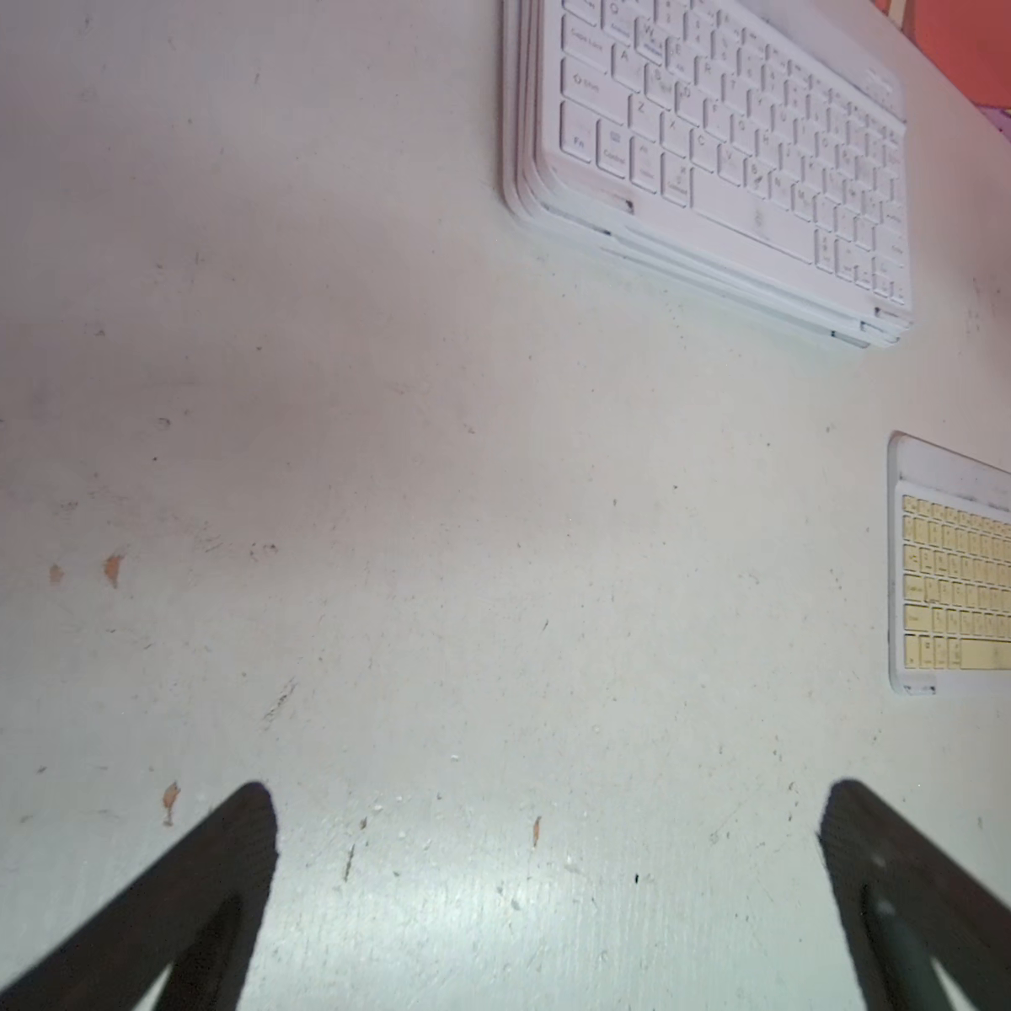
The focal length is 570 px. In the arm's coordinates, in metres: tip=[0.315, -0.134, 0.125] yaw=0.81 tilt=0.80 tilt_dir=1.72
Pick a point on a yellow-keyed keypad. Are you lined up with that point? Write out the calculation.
Yellow-keyed keypad: at (979, 577)
Spot straight below the gripper: (373, 700)
Error right in the image ~ 0.407 m
Error up in the image ~ 0.035 m
Image right, in the arm's axes = (cos(yaw), sin(yaw)) = (cos(0.81), sin(0.81)) = (0.689, 0.724)
Image up, in the arm's axes = (-sin(yaw), cos(yaw)) = (-0.724, 0.689)
Move = error right * image right + error up * image up = 0.407 * (0.689, 0.724) + 0.035 * (-0.724, 0.689) = (0.255, 0.319) m
Goal = tip + move = (0.315, -0.134) + (0.255, 0.319) = (0.570, 0.185) m
Distance to move = sqrt(0.255**2 + 0.319**2) = 0.408 m
Lined up (within 0.02 m)? 0.408 >= 0.02, so no
